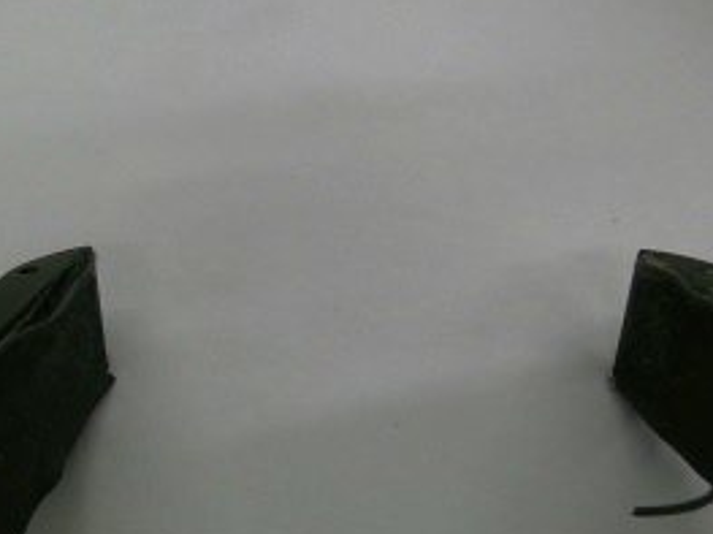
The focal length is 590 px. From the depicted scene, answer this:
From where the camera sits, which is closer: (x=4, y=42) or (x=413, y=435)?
(x=413, y=435)

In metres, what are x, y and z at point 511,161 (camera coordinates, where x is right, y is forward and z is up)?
(0.028, 0.110, 0.019)

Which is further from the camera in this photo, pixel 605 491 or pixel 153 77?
pixel 153 77

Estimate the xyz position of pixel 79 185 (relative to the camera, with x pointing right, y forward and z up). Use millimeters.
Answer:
(-51, 104, 15)

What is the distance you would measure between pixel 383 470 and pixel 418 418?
12mm

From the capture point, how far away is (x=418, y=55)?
128 mm

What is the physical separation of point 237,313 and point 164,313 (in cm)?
1.2

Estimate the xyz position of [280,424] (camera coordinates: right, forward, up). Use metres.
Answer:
(-0.011, 0.085, -0.023)

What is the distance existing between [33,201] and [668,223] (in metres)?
0.116

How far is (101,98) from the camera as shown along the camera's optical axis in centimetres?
11.9

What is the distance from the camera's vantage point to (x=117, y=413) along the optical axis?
8.3 cm

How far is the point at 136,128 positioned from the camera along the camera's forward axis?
0.362 feet

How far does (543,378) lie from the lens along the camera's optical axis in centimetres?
10.0

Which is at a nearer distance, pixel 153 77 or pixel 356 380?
pixel 356 380

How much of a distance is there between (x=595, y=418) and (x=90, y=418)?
7.4cm

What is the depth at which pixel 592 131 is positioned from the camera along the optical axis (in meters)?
0.115

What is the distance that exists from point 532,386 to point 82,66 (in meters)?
0.110

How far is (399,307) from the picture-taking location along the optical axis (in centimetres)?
9.5

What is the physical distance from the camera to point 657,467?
0.290 ft

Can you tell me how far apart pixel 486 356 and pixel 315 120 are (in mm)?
52

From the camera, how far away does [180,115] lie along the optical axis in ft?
0.357
